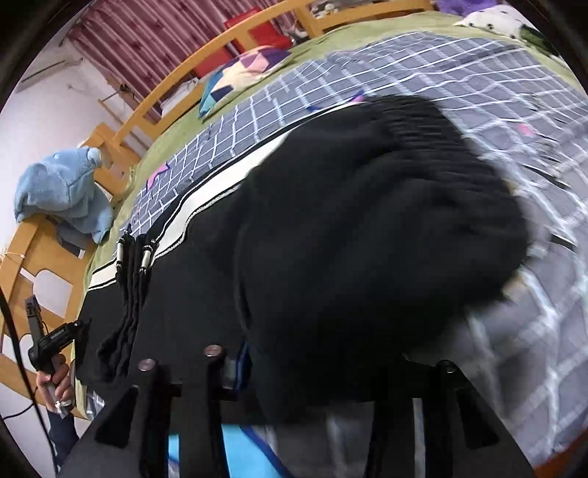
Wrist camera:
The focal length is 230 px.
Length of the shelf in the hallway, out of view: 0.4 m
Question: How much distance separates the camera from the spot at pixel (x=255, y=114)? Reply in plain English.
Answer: The camera sees the spot at pixel (x=255, y=114) at a depth of 0.332 m.

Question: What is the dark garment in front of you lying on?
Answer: It is lying on a bed with a patterned cover.

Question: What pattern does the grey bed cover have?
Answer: A grid of pale, crisscrossing lines

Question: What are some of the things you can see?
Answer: A black garment, a bed, a wooden chair, a curtain and a hand holding a gripper

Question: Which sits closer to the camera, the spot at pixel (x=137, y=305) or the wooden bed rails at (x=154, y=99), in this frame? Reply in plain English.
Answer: Of the spot at pixel (x=137, y=305) and the wooden bed rails at (x=154, y=99), the camera is closer to the spot at pixel (x=137, y=305).

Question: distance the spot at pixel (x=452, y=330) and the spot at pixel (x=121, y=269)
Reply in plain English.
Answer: Measured in 3D, the distance from the spot at pixel (x=452, y=330) to the spot at pixel (x=121, y=269) is 0.345 m.

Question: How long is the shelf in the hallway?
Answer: 0.4 m

